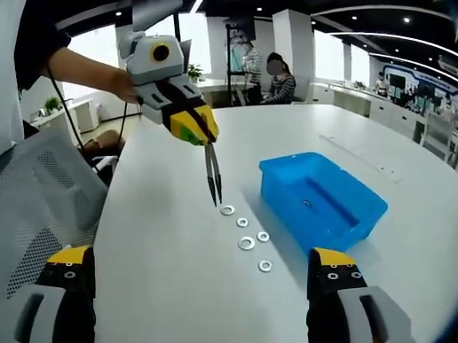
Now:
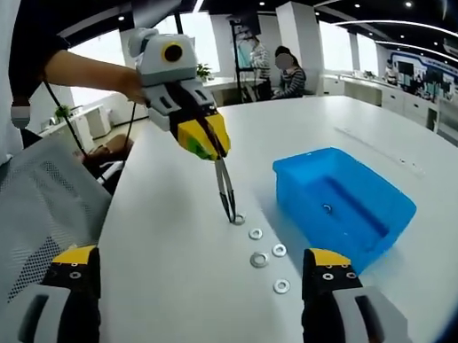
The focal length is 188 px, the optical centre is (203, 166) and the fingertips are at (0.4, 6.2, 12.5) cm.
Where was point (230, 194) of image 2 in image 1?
[217, 178]
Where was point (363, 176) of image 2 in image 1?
[341, 179]
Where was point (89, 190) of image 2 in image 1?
[87, 181]
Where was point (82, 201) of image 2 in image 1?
[81, 190]
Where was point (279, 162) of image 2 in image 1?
[265, 162]
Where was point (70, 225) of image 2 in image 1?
[69, 214]
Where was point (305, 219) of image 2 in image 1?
[287, 211]
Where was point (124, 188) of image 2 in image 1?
[119, 182]
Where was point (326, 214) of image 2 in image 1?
[305, 209]
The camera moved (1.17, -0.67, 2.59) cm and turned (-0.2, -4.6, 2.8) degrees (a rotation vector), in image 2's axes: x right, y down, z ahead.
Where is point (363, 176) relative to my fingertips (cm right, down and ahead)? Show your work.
Match in image 1: (341, 179)
Lens distortion: too large to triangulate
Depth by eye: about 18.0 cm
Right of the camera: about 21.1 cm
Down from the camera: about 1.3 cm
From the fingertips = (right, down, depth) - fingertips = (21.1, 1.3, 18.0) - (0.4, 6.2, 12.5) = (20.7, -4.9, 5.5) cm
Would closing now pinch that exact spot? no
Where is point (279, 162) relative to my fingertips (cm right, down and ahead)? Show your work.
Match in image 1: (265, 162)
Lens distortion: small
Without the rotation = (265, 162) rotated by (0.2, 4.6, -2.8) degrees = (282, 158)
Parallax in y = 158 - 162 = -4 px, too small to triangulate
Depth by eye: about 22.4 cm
Right of the camera: about 9.6 cm
Down from the camera: about -0.5 cm
From the fingertips = (right, down, depth) - fingertips = (9.6, -0.5, 22.4) - (0.4, 6.2, 12.5) = (9.2, -6.7, 9.9) cm
Would closing now pinch that exact spot? no
